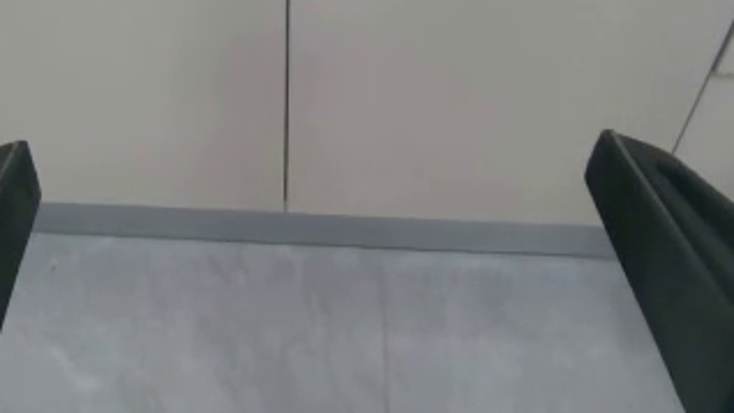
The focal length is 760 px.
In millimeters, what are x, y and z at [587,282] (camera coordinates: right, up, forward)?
(282, -98, 1022)

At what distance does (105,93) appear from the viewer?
0.761 meters

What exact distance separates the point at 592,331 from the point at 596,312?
0.105ft

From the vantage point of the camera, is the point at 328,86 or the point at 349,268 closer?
the point at 328,86

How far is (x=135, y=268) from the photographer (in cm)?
98.0

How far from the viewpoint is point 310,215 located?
0.991m

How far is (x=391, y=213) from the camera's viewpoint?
3.016ft

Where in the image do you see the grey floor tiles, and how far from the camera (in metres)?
(287,395), 0.857 metres

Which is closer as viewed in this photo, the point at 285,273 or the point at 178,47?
the point at 178,47

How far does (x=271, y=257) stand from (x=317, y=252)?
6.3 centimetres

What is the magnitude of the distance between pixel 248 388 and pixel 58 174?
0.336 meters

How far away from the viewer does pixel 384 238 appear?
1.028 metres

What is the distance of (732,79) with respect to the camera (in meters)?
0.786

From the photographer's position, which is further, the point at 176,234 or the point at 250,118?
the point at 176,234

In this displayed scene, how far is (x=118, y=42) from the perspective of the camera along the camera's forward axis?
0.717 metres

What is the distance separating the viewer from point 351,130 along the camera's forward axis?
0.816m

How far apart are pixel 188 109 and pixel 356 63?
18.8 centimetres

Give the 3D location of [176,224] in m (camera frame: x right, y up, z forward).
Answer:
(-0.260, -0.025, 0.998)
